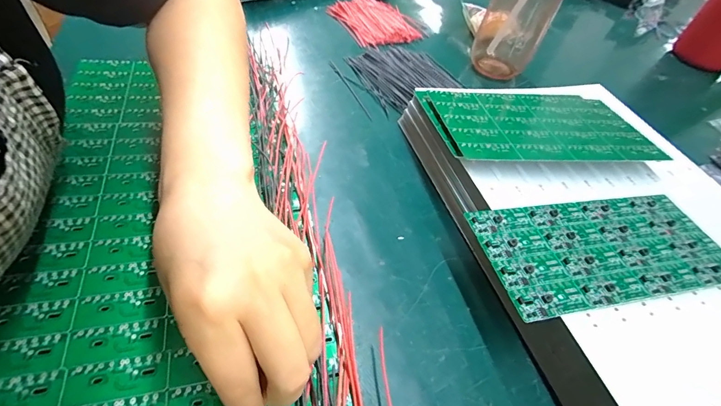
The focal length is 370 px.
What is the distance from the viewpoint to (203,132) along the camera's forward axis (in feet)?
0.71

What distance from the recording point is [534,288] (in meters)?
0.23

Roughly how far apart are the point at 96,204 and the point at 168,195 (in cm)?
10.6

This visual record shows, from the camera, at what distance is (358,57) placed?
0.46 meters

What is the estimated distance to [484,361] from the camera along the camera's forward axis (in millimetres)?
237

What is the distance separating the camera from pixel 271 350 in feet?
0.49

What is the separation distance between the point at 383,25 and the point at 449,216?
33.2 centimetres

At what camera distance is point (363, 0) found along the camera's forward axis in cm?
55.4

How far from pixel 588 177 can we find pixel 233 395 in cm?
31.9

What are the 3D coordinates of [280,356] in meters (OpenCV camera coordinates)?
(-0.033, 0.062, 0.149)

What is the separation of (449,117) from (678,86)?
454 mm

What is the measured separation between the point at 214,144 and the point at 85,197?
11.8cm

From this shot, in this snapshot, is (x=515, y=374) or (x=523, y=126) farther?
(x=523, y=126)

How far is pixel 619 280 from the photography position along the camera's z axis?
246 millimetres

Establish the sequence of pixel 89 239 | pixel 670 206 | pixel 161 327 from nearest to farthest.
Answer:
pixel 161 327, pixel 89 239, pixel 670 206

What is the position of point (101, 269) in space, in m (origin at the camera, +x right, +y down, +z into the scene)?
(-0.160, 0.041, 0.223)

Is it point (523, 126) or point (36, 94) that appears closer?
point (36, 94)

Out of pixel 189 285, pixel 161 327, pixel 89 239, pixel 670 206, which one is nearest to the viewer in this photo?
pixel 189 285

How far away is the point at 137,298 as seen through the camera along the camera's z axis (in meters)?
0.22

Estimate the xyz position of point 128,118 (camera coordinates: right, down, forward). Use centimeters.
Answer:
(-20.3, -7.4, 31.4)

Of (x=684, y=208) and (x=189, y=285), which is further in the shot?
(x=684, y=208)

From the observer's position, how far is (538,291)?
0.750 feet

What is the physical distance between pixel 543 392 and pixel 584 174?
0.617 feet
